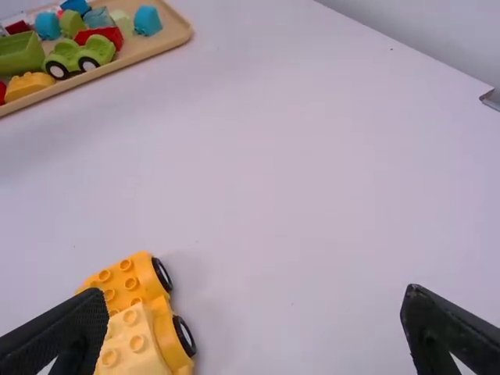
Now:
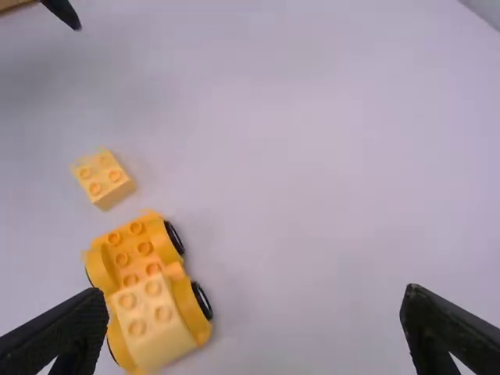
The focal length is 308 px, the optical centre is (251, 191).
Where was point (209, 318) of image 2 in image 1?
[191, 354]
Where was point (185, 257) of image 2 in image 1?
[173, 294]
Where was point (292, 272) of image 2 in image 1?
[280, 307]
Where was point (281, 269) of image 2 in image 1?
[269, 305]
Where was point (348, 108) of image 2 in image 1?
[333, 150]
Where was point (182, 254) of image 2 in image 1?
[169, 290]
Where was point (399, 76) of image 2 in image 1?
[381, 120]
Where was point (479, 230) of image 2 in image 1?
[479, 256]
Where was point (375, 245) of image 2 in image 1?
[367, 276]
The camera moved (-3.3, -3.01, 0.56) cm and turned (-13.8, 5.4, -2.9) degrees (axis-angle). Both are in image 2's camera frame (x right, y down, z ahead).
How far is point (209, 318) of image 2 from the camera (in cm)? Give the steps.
Same point in image 1: (191, 354)
Lens distortion: small
Corrected for the turn = (191, 354) rotated by (13.8, -5.4, 2.9) degrees = (161, 267)
Shift in y = 267 - 318 = -51 px
Pixels from centre = 267 - 191 = 76 px
Depth = (focal length * move down - pixels from centre * move ahead) / shift = (308 * (-3.01) - 76 * 0.56) / (-51) = (-927.08 - 42.56) / (-51) = -969.64 / (-51) = 19.0 cm
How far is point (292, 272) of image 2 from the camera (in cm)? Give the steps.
Same point in image 1: (280, 307)
Lens distortion: small
Corrected for the turn = (280, 307) rotated by (13.8, -5.4, 2.9) degrees = (246, 228)
Shift in x = 246 - 292 = -46 px
Pixels from centre = 246 - 251 = -5 px
Depth = (focal length * move right - pixels from centre * move ahead) / shift = (308 * (-3.3) - (-5) * 0.56) / (-46) = (-1016.4 - (-2.8)) / (-46) = -1013.6 / (-46) = 22.0 cm
